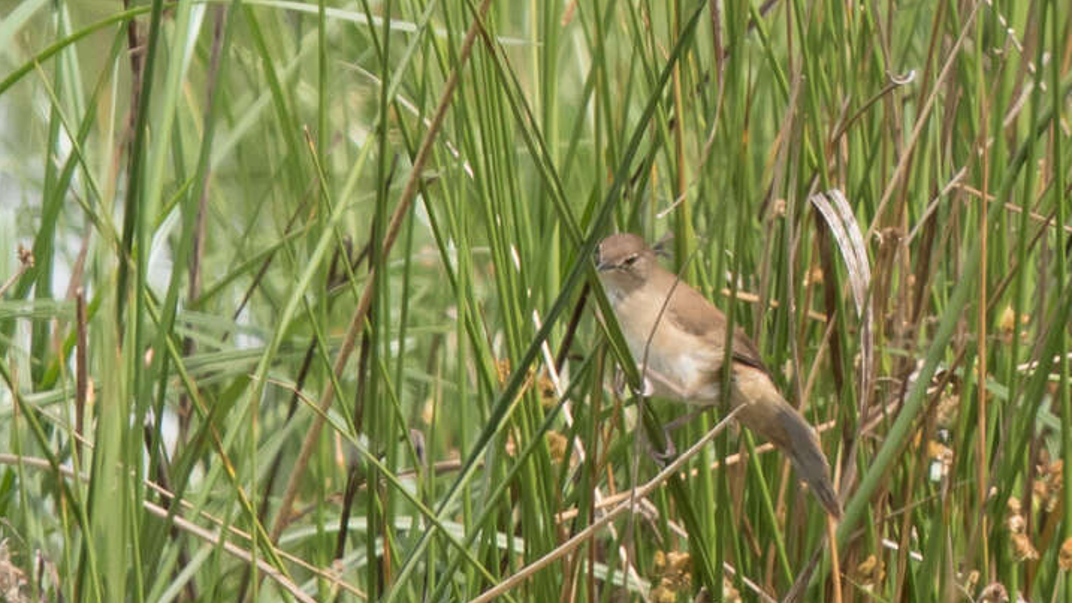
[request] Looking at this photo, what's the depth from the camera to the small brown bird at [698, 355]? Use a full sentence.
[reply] The small brown bird at [698, 355] lies at roughly 86.9 centimetres from the camera.
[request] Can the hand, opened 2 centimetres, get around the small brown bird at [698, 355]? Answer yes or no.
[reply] no
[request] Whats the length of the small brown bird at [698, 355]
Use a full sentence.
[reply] Measured end to end, the small brown bird at [698, 355] is approximately 13.0 centimetres.
